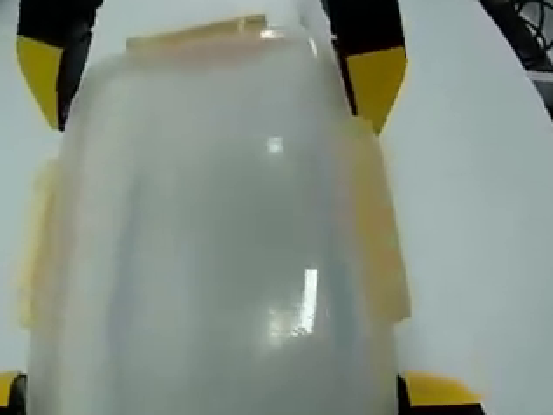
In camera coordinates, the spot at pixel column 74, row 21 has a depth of 10.2 centimetres.
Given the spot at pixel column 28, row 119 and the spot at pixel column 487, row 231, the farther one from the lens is the spot at pixel column 28, row 119.
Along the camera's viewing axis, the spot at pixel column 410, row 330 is 15.6 centimetres out.
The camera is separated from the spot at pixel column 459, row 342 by 15.1 centimetres.
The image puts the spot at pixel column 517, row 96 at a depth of 20.8 centimetres.
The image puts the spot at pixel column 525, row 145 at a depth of 19.2 centimetres.
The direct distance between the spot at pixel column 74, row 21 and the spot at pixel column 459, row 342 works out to 20.7 centimetres.
